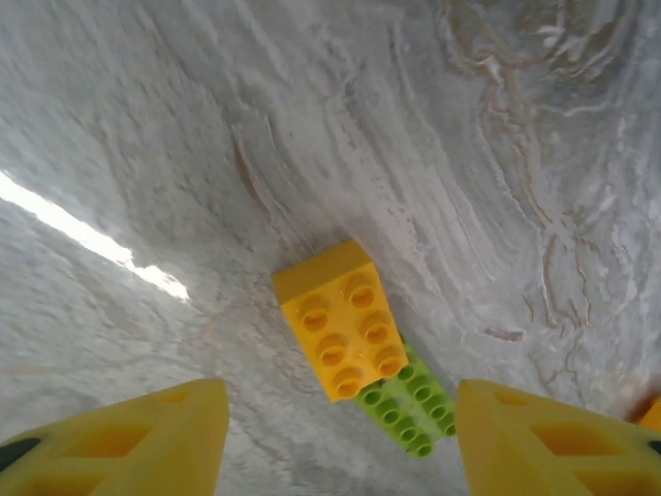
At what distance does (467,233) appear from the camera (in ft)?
0.509

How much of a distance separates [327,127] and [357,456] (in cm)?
15.1

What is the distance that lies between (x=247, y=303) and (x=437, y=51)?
10.2cm

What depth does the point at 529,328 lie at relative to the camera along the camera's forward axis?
18.9cm

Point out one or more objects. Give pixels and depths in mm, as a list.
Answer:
- orange-yellow brick (342, 331): 132 mm
- table (311, 125): 121 mm

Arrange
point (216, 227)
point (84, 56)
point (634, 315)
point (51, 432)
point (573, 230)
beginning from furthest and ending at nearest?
1. point (634, 315)
2. point (573, 230)
3. point (216, 227)
4. point (84, 56)
5. point (51, 432)

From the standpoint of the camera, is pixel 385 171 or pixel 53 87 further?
pixel 385 171

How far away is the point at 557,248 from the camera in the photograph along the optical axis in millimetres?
173

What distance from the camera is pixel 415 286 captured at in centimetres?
15.9

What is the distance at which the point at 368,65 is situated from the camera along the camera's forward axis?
0.119m

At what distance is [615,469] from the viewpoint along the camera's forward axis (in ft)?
0.184

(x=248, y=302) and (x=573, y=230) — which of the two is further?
(x=573, y=230)

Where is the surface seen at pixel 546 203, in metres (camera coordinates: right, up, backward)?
(0.084, 0.018, -0.161)

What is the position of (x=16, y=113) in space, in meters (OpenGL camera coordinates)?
(-0.079, 0.033, -0.099)

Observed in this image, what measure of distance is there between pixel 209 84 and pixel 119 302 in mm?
72

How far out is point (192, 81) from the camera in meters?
0.107

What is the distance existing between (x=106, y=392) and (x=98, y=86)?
99 millimetres

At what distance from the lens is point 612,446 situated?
0.062m
